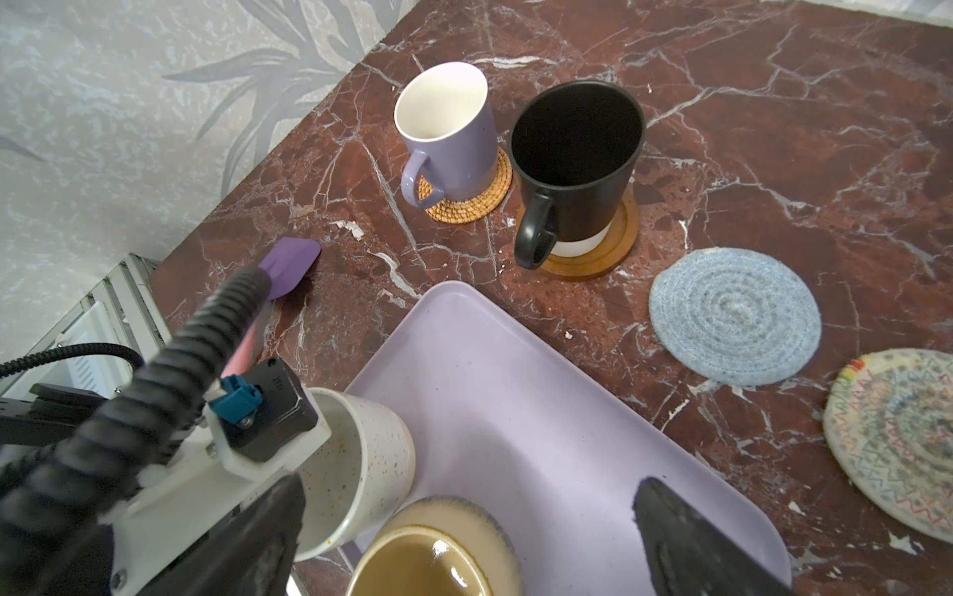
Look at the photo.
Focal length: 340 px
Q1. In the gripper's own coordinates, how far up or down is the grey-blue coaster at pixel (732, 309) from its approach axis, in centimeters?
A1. down by 3.4

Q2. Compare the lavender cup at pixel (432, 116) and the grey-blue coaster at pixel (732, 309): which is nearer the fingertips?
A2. grey-blue coaster

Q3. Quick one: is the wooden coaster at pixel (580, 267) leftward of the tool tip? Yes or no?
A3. no

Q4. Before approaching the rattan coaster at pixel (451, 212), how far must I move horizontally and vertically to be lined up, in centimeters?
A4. left by 0.8, up by 0.3

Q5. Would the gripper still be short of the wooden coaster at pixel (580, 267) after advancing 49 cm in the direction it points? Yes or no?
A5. no

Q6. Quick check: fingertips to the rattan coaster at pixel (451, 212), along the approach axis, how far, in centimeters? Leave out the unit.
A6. 30.2

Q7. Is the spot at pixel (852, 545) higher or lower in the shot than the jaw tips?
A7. lower

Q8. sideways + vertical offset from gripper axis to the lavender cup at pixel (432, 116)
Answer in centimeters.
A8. left by 2.8, up by 8.9

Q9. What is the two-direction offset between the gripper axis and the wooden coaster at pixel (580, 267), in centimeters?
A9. right by 10.6, down by 2.2

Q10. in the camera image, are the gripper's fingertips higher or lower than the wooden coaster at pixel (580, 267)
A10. lower

